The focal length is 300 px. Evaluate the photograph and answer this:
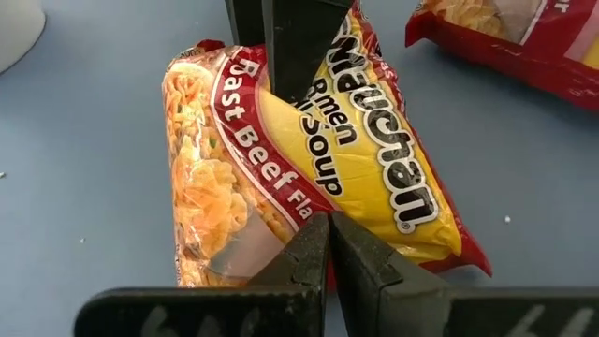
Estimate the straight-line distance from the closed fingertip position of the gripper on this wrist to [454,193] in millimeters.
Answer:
57

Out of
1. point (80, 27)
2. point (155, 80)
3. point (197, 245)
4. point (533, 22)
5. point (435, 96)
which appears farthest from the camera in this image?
point (80, 27)

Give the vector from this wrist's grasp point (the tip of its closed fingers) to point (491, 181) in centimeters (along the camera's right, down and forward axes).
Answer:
(6.9, -1.5, 1.6)

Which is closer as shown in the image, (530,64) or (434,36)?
(530,64)

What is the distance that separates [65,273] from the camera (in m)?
0.141

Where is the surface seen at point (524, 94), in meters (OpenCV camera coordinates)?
(0.104, -0.036, 0.140)

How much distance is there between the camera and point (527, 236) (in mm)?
114

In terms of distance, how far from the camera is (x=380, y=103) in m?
0.103

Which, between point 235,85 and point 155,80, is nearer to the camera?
point 235,85

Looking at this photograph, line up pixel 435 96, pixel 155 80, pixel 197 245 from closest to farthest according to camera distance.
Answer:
1. pixel 197 245
2. pixel 435 96
3. pixel 155 80

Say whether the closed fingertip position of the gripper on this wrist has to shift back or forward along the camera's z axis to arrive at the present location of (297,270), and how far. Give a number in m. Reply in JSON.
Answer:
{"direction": "back", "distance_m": 0.045}

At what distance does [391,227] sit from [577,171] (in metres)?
0.088

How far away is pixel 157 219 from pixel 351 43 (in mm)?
117

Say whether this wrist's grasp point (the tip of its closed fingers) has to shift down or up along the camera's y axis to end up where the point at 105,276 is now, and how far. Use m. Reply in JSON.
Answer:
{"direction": "down", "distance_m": 0.029}

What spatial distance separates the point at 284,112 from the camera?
100 mm

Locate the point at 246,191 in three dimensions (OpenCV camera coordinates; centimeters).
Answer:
(-1.8, 0.7, 9.9)

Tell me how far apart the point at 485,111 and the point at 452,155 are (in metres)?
0.029

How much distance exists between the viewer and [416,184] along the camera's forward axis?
3.77 inches

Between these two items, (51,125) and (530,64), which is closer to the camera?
(530,64)

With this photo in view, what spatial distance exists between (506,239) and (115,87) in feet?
0.746

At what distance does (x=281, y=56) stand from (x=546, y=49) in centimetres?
10.7

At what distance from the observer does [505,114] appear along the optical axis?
0.137 meters

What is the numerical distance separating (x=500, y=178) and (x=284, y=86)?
97mm

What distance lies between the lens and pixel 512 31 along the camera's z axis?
12.4 centimetres

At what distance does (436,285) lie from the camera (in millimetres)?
58

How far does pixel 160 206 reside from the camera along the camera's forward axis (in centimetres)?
14.8

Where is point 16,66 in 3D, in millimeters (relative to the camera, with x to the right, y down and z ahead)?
(-213, -78, 224)
